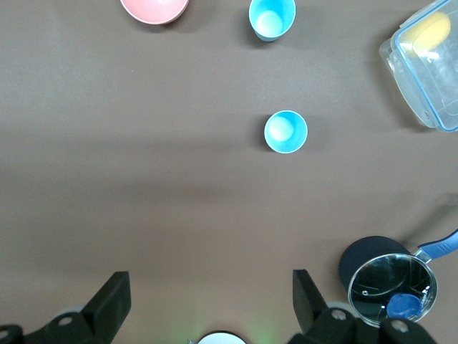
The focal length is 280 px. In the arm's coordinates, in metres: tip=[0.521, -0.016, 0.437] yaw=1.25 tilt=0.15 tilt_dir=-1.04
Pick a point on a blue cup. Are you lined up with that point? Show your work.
Blue cup: at (285, 130)
Where the gripper would land: (243, 155)
Error right in the image: about 0.084 m
Error up in the image: about 0.052 m
Image right, in the arm's axes = (cos(yaw), sin(yaw)) = (cos(1.25), sin(1.25)) = (0.315, 0.949)
Image up, in the arm's axes = (-sin(yaw), cos(yaw)) = (-0.949, 0.315)
Move = error right * image right + error up * image up = 0.084 * (0.315, 0.949) + 0.052 * (-0.949, 0.315) = (-0.023, 0.096) m
New position = tip + move = (0.521, -0.016) + (-0.023, 0.096) = (0.498, 0.080) m
Length of the move = sqrt((-0.023)^2 + 0.096^2) = 0.099 m
Lined up (within 0.02 m)? 0.099 >= 0.02, so no
